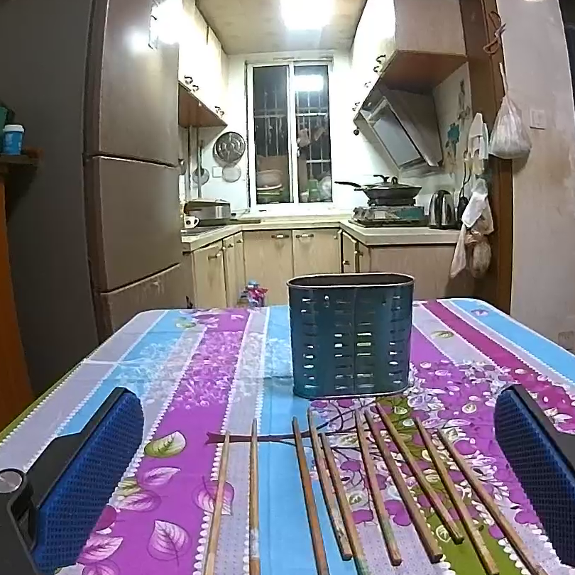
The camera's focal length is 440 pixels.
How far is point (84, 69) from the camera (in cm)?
94.5
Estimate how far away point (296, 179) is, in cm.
393.8
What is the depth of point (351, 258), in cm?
259.9
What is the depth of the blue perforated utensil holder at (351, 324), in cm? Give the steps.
Actual size ≈ 14.2 cm
Edges: (291, 338), (410, 331)
Size in the image = √((410 - 291)² + (338 - 331)²) = 119 px
Distance = focal length × actual size / size in the image = 440 × 14.2 / 119 = 52.5 cm
